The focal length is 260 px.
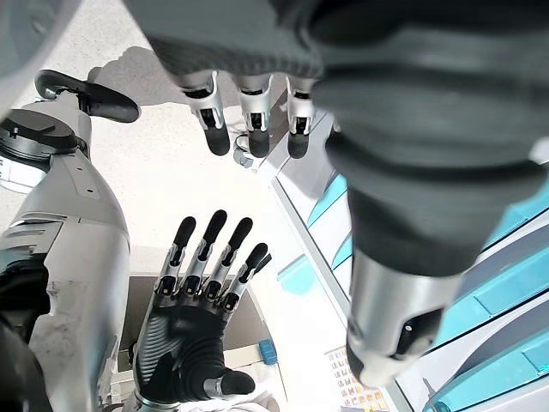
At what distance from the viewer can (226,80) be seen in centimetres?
72.1

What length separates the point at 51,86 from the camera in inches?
21.95

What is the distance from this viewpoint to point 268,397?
1157 mm

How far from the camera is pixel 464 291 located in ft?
1.19

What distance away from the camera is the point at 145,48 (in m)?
0.61

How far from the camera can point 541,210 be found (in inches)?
12.62

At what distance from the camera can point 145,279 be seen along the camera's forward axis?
46.54 inches

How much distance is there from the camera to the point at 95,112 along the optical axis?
2.016 ft

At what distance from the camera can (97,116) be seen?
2.062ft
